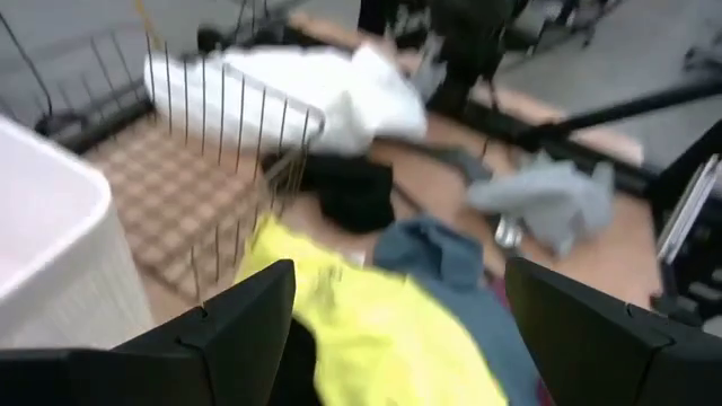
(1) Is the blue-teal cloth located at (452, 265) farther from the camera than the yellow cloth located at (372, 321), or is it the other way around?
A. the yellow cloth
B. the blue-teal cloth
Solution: B
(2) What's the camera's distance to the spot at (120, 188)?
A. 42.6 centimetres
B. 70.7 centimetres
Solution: A
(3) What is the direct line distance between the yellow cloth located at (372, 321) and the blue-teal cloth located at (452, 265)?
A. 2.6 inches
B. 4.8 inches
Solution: B
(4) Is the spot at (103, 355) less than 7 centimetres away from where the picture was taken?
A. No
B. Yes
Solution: B
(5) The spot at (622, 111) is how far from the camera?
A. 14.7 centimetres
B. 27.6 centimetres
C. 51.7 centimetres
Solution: C
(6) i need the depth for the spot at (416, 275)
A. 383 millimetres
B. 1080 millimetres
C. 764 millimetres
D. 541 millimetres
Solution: A
